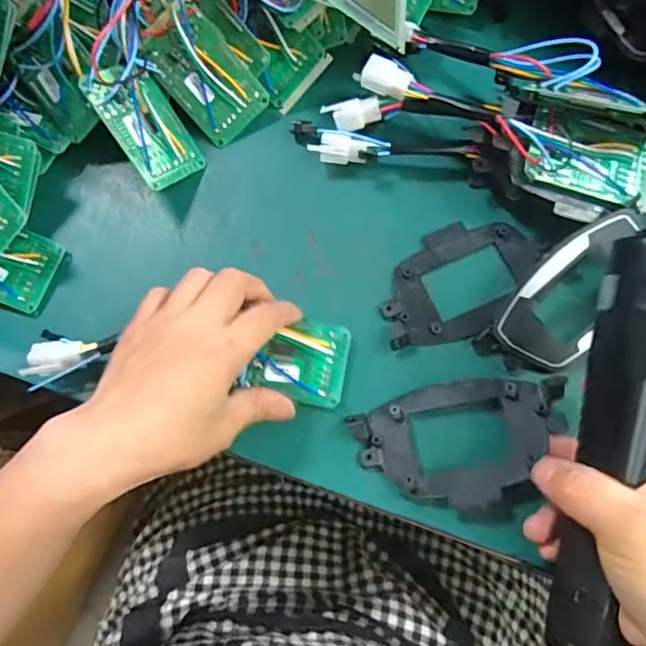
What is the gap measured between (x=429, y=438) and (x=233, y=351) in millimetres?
125

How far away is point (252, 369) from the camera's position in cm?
31.9

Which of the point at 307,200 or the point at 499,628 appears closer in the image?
the point at 307,200

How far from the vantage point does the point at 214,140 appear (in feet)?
1.20

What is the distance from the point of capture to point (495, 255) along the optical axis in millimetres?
335

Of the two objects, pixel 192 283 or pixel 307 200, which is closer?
pixel 192 283

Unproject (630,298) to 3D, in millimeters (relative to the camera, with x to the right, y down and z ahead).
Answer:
(136, -11, 231)

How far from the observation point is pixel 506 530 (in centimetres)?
29.0

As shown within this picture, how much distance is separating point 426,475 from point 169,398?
147mm

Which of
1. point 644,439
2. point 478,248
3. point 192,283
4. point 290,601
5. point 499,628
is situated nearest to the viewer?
point 644,439

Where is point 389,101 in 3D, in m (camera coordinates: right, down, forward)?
(0.044, -0.146, 0.351)

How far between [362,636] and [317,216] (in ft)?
0.94

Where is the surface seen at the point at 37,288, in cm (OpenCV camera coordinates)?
(-18.1, -2.2, 34.2)

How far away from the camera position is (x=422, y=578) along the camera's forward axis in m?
0.47

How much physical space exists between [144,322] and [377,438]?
0.478 feet

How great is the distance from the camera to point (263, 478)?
500mm

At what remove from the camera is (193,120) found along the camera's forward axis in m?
0.36

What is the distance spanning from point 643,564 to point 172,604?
323mm

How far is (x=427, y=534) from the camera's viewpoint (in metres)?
0.48

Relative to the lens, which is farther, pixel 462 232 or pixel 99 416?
pixel 462 232

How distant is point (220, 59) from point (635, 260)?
27.8 centimetres

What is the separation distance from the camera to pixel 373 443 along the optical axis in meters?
0.31

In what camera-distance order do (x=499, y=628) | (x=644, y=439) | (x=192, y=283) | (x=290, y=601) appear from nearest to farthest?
(x=644, y=439) → (x=192, y=283) → (x=290, y=601) → (x=499, y=628)
